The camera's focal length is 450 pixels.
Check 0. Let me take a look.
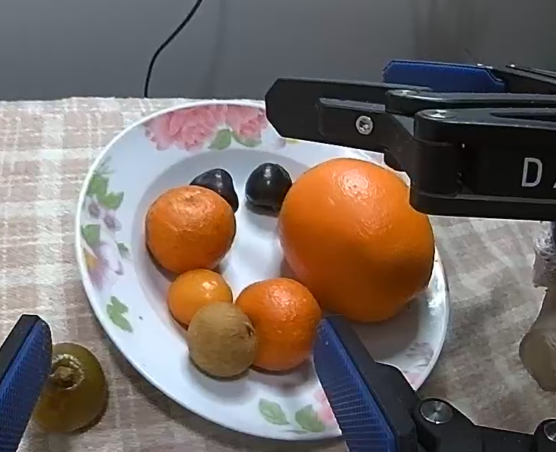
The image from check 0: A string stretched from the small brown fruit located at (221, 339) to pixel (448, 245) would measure 199 millimetres.
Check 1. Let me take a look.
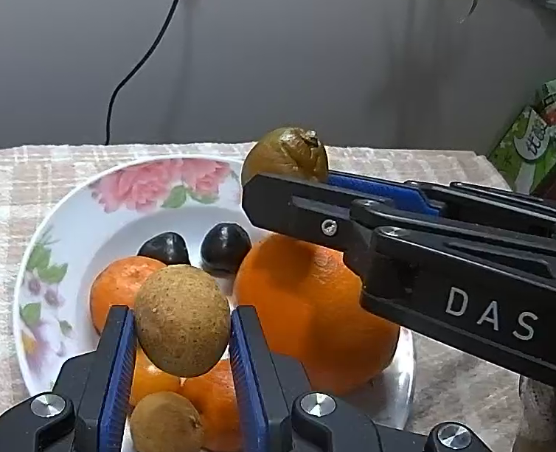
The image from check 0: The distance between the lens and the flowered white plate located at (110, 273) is 164 millimetres.
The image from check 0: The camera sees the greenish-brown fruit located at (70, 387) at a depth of 132 millimetres.
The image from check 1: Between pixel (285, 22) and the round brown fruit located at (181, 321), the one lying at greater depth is pixel (285, 22).
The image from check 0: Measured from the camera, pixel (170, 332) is 168 millimetres away.
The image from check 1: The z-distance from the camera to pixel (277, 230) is 151 millimetres.
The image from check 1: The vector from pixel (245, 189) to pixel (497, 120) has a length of 749 millimetres.
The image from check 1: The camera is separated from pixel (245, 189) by 157 millimetres.
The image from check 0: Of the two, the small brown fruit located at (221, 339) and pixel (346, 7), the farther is pixel (346, 7).
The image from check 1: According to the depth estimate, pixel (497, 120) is 751 millimetres from the camera.
